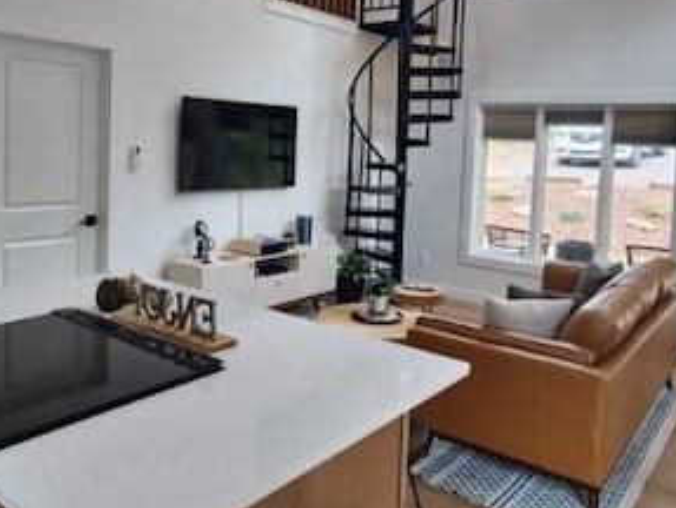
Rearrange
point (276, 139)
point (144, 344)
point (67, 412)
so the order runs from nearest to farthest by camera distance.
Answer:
point (67, 412) < point (144, 344) < point (276, 139)

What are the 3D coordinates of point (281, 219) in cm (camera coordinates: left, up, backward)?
(48, 33, -552)

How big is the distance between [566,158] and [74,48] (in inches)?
157

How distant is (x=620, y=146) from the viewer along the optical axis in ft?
16.9

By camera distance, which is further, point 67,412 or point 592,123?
point 592,123

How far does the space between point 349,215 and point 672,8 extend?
316cm

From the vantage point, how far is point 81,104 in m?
3.97

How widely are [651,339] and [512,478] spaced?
935 millimetres

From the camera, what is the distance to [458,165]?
6024 millimetres

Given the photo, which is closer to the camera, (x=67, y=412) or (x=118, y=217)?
(x=67, y=412)

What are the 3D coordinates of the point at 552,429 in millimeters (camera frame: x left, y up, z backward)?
(-879, -693, -2680)

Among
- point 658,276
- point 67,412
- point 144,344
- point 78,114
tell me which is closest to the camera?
point 67,412

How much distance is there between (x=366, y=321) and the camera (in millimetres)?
3717

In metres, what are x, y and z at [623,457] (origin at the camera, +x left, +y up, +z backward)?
(-1.38, -0.95, -3.17)

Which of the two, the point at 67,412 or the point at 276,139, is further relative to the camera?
the point at 276,139

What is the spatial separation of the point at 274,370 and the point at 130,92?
124 inches

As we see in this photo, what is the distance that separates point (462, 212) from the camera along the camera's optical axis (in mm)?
6062

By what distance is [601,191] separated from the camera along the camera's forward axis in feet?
17.4

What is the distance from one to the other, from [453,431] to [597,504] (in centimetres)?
64

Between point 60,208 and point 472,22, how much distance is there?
12.8 ft

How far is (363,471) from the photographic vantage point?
1.55 m

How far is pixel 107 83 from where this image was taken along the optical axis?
4.03 metres

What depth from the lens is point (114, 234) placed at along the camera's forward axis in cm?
423
